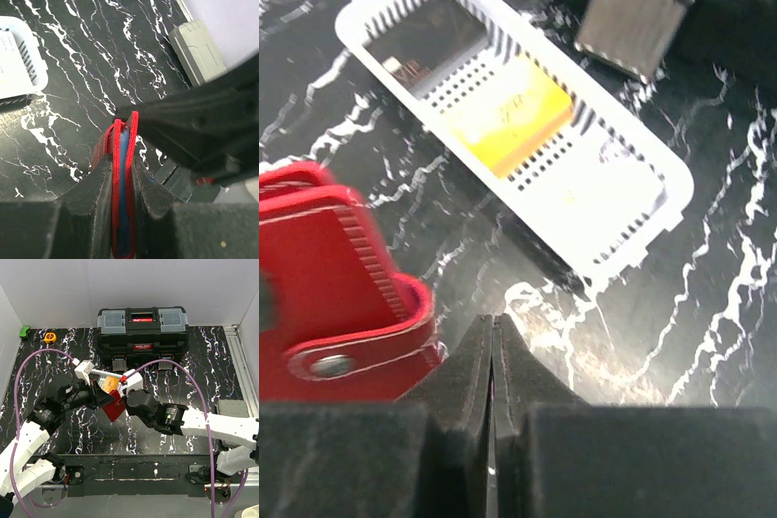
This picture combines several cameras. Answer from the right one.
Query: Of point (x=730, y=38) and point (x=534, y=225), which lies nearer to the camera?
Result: Point (x=534, y=225) is in front.
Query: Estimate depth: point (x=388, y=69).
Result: 34.8 centimeters, roughly.
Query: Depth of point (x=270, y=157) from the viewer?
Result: About 34.9 centimeters from the camera.
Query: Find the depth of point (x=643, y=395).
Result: The depth is 31.9 centimeters.
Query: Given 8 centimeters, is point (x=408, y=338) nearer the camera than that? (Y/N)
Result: N
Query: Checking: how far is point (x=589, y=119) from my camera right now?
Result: Close to 35.4 centimeters.
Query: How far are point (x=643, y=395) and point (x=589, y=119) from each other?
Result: I'd say 20.3 centimeters.
